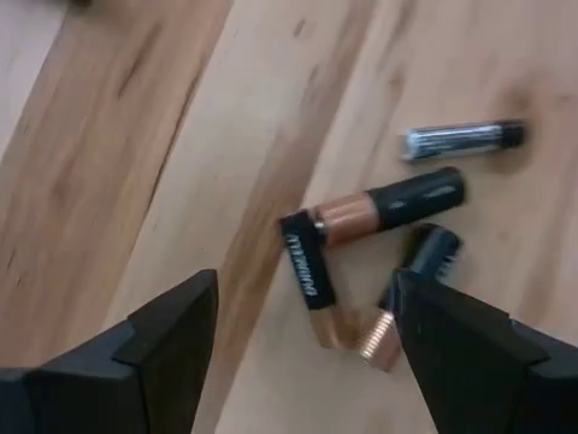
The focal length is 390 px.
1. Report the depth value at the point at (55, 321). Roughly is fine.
11 cm
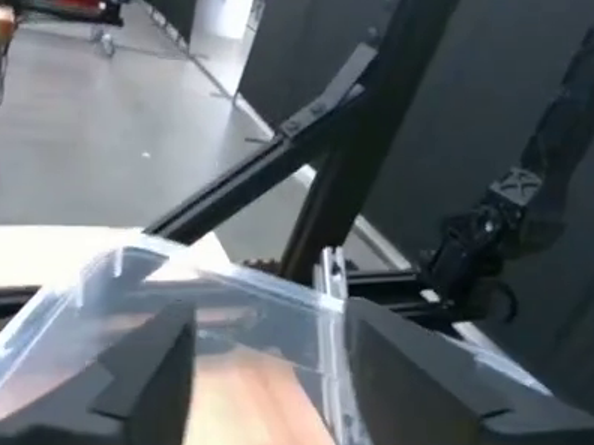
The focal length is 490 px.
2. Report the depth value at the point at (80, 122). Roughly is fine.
241 cm
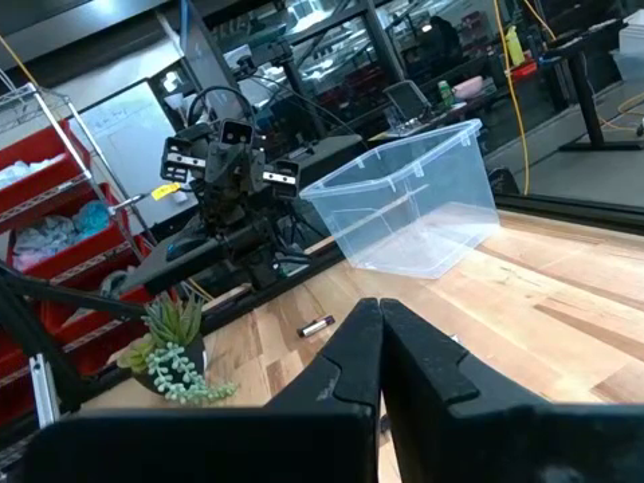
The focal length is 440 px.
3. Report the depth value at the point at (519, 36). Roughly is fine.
314 cm
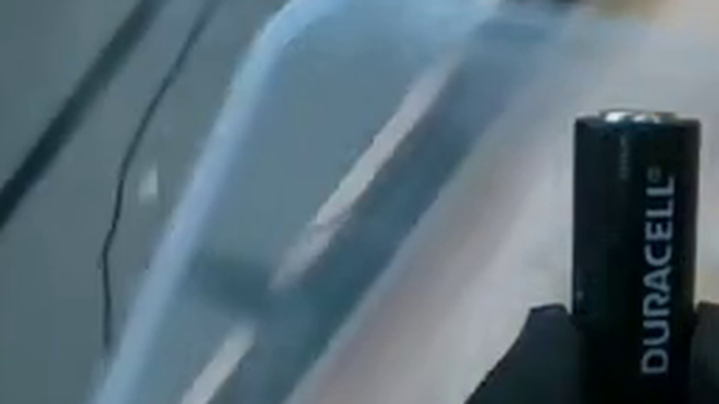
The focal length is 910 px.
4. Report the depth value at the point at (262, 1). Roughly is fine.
176 cm
